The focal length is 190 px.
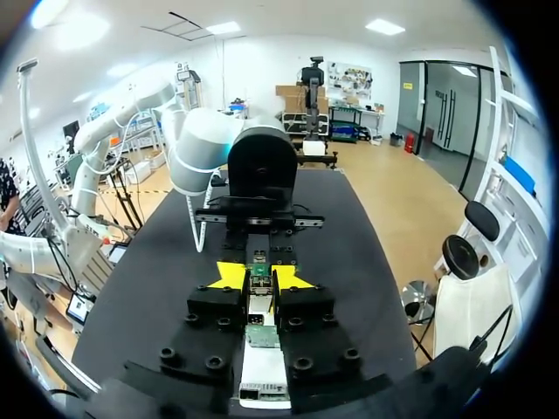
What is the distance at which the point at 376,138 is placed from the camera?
11.286ft

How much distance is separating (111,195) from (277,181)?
336.8 centimetres

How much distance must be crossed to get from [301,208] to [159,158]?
344.3 cm

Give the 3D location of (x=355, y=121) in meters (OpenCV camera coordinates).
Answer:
(1.949, -1.845, 3.524)

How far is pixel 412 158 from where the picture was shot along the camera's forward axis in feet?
9.55

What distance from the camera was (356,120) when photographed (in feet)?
11.55

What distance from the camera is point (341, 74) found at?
3.06 meters

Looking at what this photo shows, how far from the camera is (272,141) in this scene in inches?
5.98

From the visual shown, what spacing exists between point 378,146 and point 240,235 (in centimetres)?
423.8

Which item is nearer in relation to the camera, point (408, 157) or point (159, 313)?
point (159, 313)

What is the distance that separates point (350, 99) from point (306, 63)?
4.157ft

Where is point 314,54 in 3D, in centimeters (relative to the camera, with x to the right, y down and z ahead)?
(95.8, -312.9, 283.1)

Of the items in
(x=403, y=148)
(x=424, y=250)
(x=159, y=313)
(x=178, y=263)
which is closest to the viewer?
(x=159, y=313)

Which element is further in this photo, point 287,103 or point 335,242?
point 287,103

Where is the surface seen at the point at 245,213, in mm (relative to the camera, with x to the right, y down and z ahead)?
(-21, 9, 175)

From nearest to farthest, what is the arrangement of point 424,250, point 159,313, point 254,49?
point 159,313 < point 424,250 < point 254,49

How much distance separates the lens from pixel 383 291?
11.21 inches

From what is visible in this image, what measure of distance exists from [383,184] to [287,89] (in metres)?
2.43

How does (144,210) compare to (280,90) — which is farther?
(280,90)

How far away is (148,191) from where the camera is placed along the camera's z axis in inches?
89.88

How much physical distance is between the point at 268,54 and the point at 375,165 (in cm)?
298.0

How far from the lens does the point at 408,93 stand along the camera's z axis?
9.288 ft

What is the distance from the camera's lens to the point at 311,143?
2.32 meters
